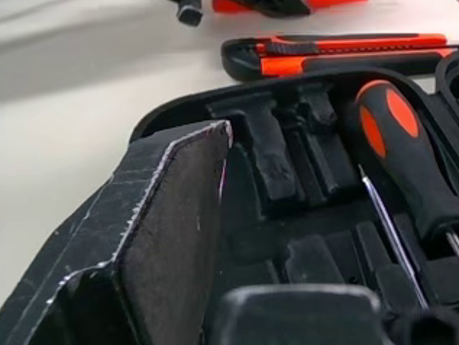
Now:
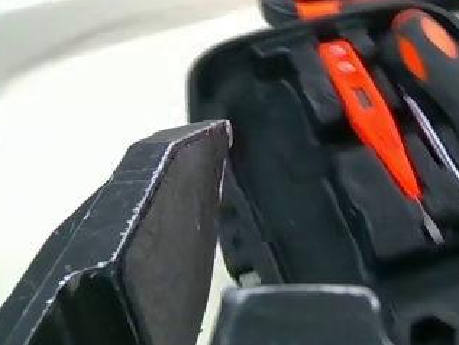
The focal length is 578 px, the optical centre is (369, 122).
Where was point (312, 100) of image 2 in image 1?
[263, 174]
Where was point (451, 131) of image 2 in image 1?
[408, 220]
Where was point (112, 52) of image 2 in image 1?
[57, 95]
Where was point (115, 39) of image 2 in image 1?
[62, 80]
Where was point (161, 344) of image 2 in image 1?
on the gripper
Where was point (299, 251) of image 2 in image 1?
out of view
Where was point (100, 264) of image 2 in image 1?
on the gripper
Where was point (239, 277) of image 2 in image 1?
out of view
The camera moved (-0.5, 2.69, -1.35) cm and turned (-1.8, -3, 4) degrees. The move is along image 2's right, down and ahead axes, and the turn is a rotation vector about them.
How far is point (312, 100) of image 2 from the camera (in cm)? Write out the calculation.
In image 1: (263, 174)
Lens distortion: small
With the camera's turn undone = (263, 174) rotated by (1.8, 3, -4) degrees = (297, 162)
Shift in y = 162 - 100 = 62 px
Pixels from centre = 162 - 122 = 40 px
Depth = (focal length * move down - pixels from centre * move ahead) / shift = (578 * 2.69 - 40 * (-1.35)) / 62 = (1554.82 - (-54)) / 62 = 1608.82 / 62 = 25.9 cm
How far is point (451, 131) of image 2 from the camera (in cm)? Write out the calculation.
In image 1: (408, 220)
Lens distortion: small
With the camera's turn undone = (408, 220) rotated by (1.8, 3, -4) degrees = (444, 198)
Shift in y = 198 - 131 = 67 px
Pixels from centre = 198 - 122 = 76 px
Depth = (focal length * move down - pixels from centre * move ahead) / shift = (578 * 2.69 - 76 * (-1.35)) / 67 = (1554.82 - (-102.6)) / 67 = 1657.42 / 67 = 24.7 cm
